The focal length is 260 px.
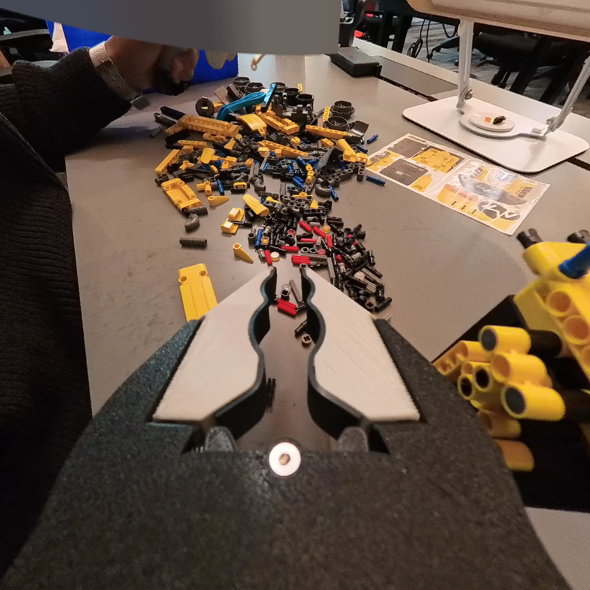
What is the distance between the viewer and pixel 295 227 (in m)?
0.257

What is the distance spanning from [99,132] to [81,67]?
0.275ft

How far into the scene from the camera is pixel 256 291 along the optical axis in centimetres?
11.2

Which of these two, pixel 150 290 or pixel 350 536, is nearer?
pixel 350 536

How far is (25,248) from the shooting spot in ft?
0.672

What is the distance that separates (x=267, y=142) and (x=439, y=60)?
12.215 feet

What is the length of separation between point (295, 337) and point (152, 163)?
30.5cm

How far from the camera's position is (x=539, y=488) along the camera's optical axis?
72 millimetres

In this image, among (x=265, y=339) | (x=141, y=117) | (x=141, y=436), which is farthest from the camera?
(x=141, y=117)

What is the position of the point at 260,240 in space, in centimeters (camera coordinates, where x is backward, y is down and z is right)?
(-24.4, -5.1, -3.3)

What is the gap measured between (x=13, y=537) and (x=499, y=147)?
591mm

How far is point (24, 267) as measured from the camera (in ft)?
0.642

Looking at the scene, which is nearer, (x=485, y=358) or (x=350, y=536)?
(x=350, y=536)

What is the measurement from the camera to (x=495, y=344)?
0.230 feet

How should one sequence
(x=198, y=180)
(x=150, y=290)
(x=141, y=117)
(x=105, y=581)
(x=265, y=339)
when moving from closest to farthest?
(x=105, y=581) < (x=265, y=339) < (x=150, y=290) < (x=198, y=180) < (x=141, y=117)

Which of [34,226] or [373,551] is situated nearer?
[373,551]

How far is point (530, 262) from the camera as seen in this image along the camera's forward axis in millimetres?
81

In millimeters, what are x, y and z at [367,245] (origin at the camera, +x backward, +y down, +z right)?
(-250, -48, 69)

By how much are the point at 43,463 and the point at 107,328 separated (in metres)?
0.085

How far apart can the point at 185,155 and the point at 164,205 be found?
0.100m

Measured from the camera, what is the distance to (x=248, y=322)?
0.308ft

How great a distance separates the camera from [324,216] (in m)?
0.266

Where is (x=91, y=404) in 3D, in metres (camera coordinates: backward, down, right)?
(-0.159, 0.068, -0.127)
